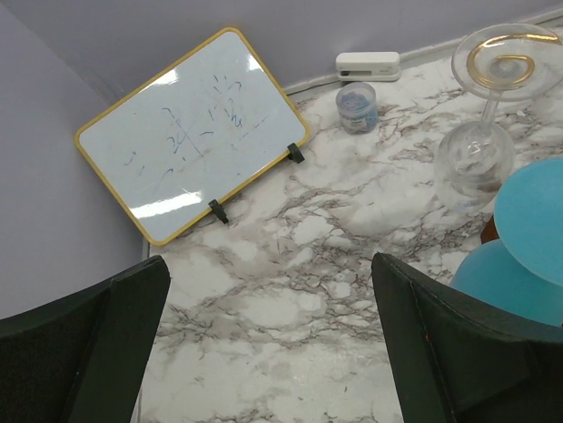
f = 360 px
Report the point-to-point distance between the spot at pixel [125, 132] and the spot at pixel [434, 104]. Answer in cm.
47.2 cm
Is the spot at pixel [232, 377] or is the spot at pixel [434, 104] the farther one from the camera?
the spot at pixel [434, 104]
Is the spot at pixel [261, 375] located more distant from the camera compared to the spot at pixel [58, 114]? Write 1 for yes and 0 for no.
0
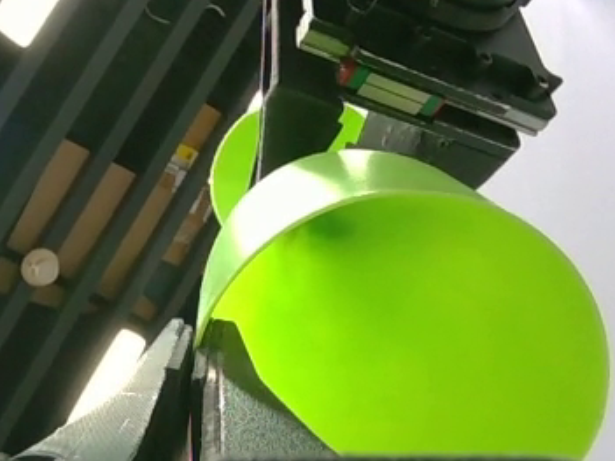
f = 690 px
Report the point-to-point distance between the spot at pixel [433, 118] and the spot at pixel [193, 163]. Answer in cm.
187.6 cm
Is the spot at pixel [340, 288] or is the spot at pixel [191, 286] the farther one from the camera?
the spot at pixel [191, 286]
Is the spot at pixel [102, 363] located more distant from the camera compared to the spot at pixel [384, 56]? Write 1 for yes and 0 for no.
1
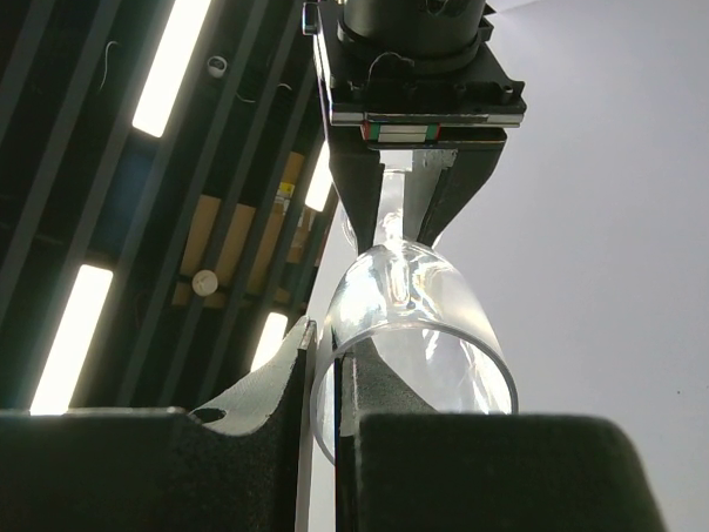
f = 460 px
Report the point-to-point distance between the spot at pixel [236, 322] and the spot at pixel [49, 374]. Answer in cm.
68.0 cm
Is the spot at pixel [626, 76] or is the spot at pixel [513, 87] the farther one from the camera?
the spot at pixel [626, 76]
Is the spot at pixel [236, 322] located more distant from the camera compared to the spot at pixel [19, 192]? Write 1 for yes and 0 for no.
1
